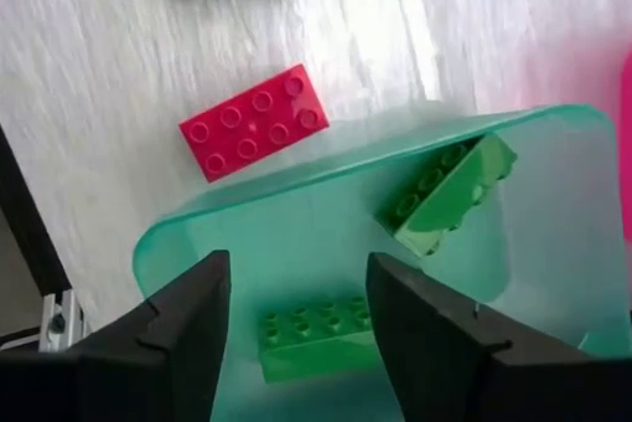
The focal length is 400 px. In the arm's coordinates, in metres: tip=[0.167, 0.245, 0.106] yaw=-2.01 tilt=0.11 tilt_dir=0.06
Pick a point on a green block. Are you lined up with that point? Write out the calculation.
Green block: pixel (317, 341)
Spot straight below the gripper: (296, 178)
Gap right in the image ≈ 0.012 m
Gap up in the image ≈ -0.075 m
Image right, in the arm's axes = (cos(yaw), sin(yaw)) = (cos(-2.01), sin(-2.01)) = (-0.425, -0.905)
Image up, in the arm's axes = (-sin(yaw), cos(yaw)) = (0.905, -0.425)
Move = gap right * image right + gap up * image up = 0.012 * (-0.425, -0.905) + (-0.075) * (0.905, -0.425) = (-0.073, 0.021) m
Goal = tip + move = (0.167, 0.245) + (-0.073, 0.021) = (0.094, 0.266) m
Length of the move = sqrt((-0.073)^2 + 0.021^2) = 0.076 m
Lined up (within 0.02 m)? 0.076 >= 0.02, so no
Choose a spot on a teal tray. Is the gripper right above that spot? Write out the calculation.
Teal tray: pixel (532, 255)
Spot straight below the gripper: (296, 178)
Gap right in the image ≈ 0.127 m
Gap up in the image ≈ -0.039 m
Image right, in the arm's axes = (cos(yaw), sin(yaw)) = (cos(-2.01), sin(-2.01)) = (-0.425, -0.905)
Image up, in the arm's axes = (-sin(yaw), cos(yaw)) = (0.905, -0.425)
Move = gap right * image right + gap up * image up = 0.127 * (-0.425, -0.905) + (-0.039) * (0.905, -0.425) = (-0.089, -0.098) m
Goal = tip + move = (0.167, 0.245) + (-0.089, -0.098) = (0.078, 0.147) m
Length of the move = sqrt((-0.089)^2 + (-0.098)^2) = 0.132 m
Lined up (within 0.02 m)? 0.132 >= 0.02, so no
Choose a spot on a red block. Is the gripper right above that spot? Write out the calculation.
Red block: pixel (254, 124)
Spot straight below the gripper: (296, 178)
Gap right in the image ≈ -0.020 m
Gap up in the image ≈ 0.030 m
Image right, in the arm's axes = (cos(yaw), sin(yaw)) = (cos(-2.01), sin(-2.01)) = (-0.425, -0.905)
Image up, in the arm's axes = (-sin(yaw), cos(yaw)) = (0.905, -0.425)
Move = gap right * image right + gap up * image up = -0.020 * (-0.425, -0.905) + 0.030 * (0.905, -0.425) = (0.036, 0.005) m
Goal = tip + move = (0.167, 0.245) + (0.036, 0.005) = (0.203, 0.250) m
Length of the move = sqrt(0.036^2 + 0.005^2) = 0.036 m
Lined up (within 0.02 m)? 0.036 >= 0.02, so no
